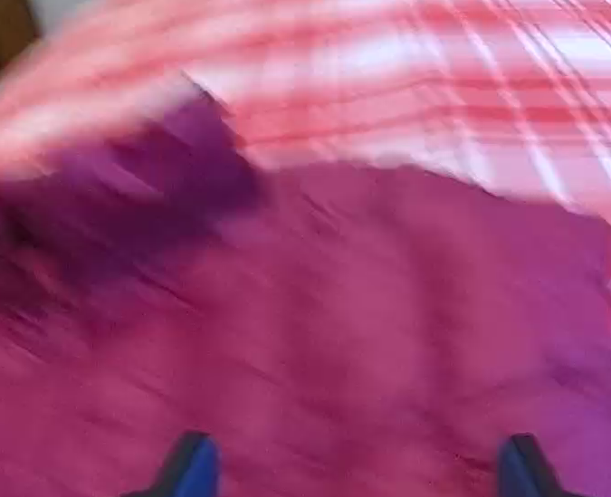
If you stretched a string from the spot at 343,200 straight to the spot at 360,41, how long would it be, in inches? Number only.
9.7
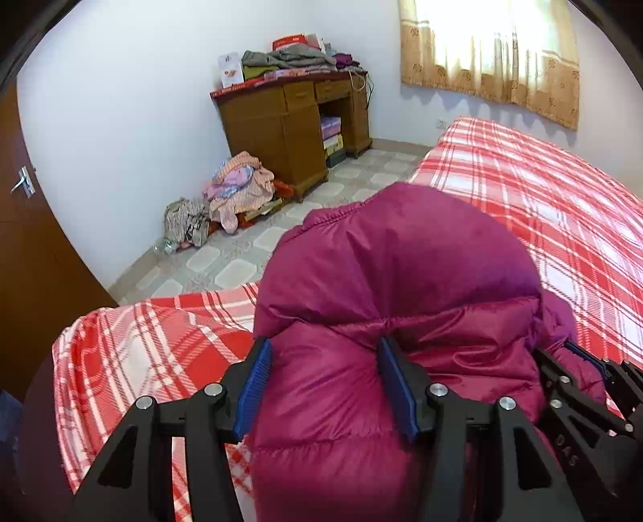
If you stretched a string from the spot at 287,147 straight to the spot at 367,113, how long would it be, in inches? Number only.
39.1
